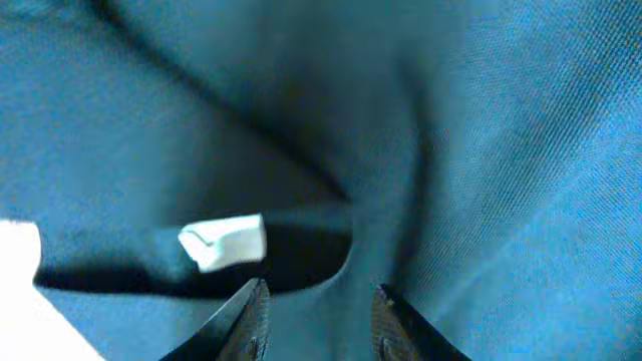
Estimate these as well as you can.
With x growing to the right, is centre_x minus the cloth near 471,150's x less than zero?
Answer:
Yes
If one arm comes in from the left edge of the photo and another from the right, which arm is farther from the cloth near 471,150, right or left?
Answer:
Left
